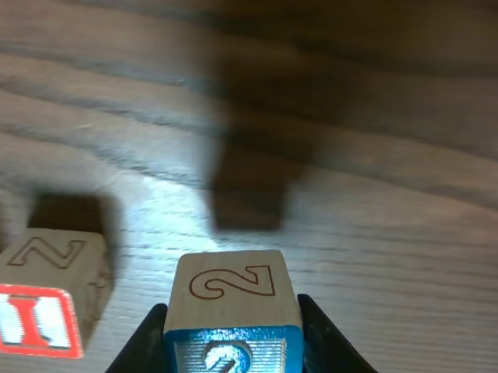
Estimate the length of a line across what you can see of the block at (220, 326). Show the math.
Physical span ≈ 3.0 cm
Opposite edges: (164, 326), (300, 326)
Span in the image = 300 − 164 = 136 px
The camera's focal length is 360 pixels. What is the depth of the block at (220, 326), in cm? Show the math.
Distance from the camera = focal length × physical span / span in the image = 360 × 3.0 / 136 = 7.9 cm
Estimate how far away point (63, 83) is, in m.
0.106
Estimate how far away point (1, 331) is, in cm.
11.2
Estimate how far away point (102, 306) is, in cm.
12.9
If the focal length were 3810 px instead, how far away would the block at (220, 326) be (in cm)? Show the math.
Distance from the camera = focal length × physical span / span in the image = 3810 × 3.0 / 136 = 84.0 cm
